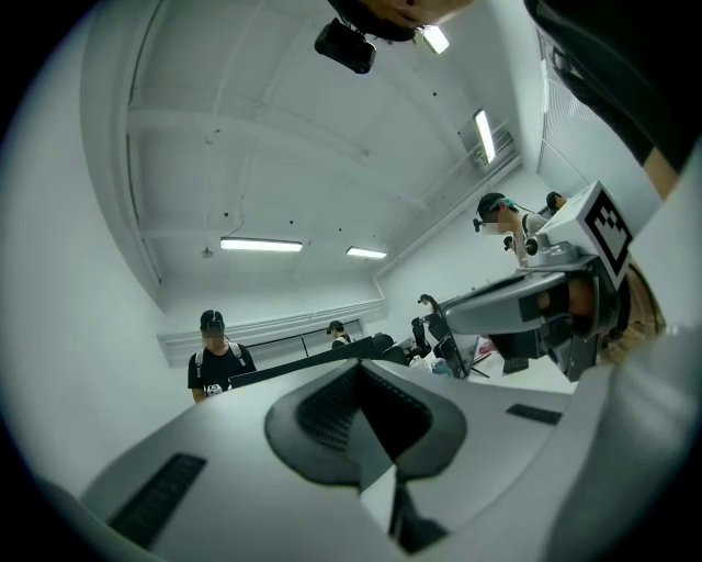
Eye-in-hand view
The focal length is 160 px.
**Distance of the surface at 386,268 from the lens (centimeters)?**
approximately 458.9 centimeters

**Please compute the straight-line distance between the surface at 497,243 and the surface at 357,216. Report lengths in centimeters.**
approximately 298.7 centimeters

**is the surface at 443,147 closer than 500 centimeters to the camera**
yes

